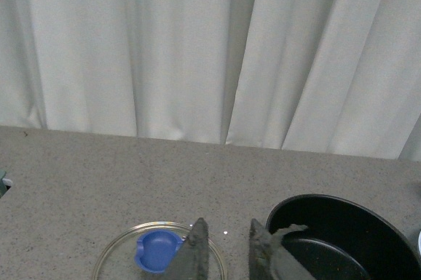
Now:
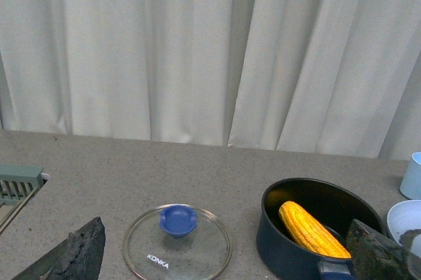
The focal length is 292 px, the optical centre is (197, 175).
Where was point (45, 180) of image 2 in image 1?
[8, 187]
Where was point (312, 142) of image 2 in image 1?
[324, 140]
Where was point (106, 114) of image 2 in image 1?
[84, 106]
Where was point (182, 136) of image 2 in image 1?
[173, 132]
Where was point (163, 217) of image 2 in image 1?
[141, 247]
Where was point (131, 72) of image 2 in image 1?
[111, 57]
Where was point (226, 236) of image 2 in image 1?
[220, 266]
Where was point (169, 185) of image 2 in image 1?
[154, 194]
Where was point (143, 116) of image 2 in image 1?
[126, 108]
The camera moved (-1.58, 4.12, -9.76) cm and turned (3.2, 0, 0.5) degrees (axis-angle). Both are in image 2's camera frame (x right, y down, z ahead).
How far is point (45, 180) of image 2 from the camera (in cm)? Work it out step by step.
Match in image 1: (8, 187)
Lens distortion: small
With the camera's turn undone = (8, 187) rotated by (-3.2, 0, -0.5) degrees = (7, 205)
Parallax in x = 7 - 45 = -38 px
Pixels from centre = 7 - 197 = -190 px
Depth = (focal length × move right - pixels from centre × move ahead) / parallax = (292 × (-1.58) - (-190) × (-9.76)) / (-38) = (-461.36 - 1854.4) / (-38) = -2315.76 / (-38) = 60.9 cm
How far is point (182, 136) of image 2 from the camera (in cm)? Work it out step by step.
Match in image 1: (173, 132)
Lens distortion: small
With the camera's turn undone = (173, 132) rotated by (-3.2, 0, -0.5) degrees = (173, 149)
Parallax in y = 149 - 136 = 13 px
Pixels from centre = 149 - 175 = -26 px
Depth = (focal length × move down - pixels from centre × move ahead) / parallax = (292 × 4.12 - (-26) × (-9.76)) / 13 = (1203.04 - 253.76) / 13 = 949.28 / 13 = 73.0 cm
